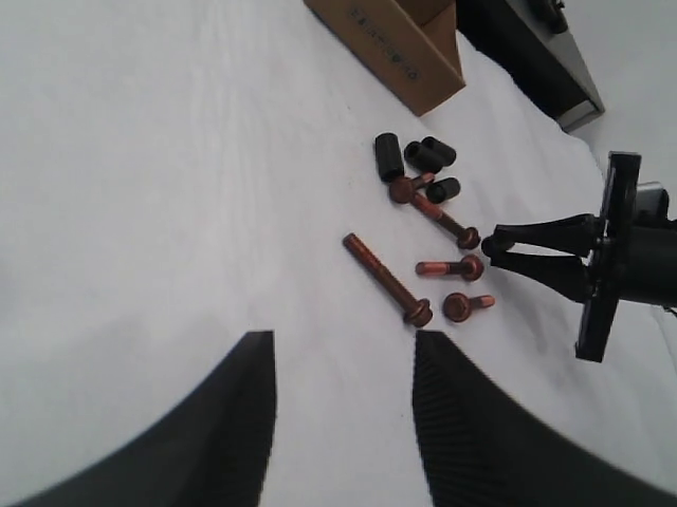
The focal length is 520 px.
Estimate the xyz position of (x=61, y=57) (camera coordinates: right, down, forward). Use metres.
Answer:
(-0.117, -0.073, 0.223)

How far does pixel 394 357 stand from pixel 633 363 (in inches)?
17.53

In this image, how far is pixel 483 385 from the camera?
91 millimetres

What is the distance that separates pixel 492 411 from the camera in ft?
0.27

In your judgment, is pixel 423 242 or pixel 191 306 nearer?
pixel 191 306

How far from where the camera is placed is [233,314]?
23.1 centimetres

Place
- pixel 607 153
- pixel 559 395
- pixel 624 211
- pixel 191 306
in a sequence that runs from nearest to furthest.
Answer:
pixel 191 306
pixel 624 211
pixel 559 395
pixel 607 153

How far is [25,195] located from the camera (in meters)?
0.19

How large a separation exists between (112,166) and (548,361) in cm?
38.2

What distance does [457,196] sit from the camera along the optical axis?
0.46 meters

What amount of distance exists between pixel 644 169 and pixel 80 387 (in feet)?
2.92

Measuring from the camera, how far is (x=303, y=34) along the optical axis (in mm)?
378

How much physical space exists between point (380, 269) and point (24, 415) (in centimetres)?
19.9

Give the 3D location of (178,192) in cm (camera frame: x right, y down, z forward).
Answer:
(-7.3, -1.7, 23.7)

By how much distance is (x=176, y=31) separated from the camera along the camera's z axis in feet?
0.92

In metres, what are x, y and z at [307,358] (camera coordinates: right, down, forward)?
(-0.015, 0.062, 0.252)

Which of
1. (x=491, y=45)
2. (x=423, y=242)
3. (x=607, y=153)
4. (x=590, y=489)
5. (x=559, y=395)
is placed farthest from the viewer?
(x=607, y=153)

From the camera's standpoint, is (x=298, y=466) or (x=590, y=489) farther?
(x=298, y=466)

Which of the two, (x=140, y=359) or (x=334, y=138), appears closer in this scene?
(x=140, y=359)

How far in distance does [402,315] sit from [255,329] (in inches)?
4.58

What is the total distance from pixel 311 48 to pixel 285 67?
0.150ft

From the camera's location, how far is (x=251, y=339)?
110 mm

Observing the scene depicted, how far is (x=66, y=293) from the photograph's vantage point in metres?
0.18
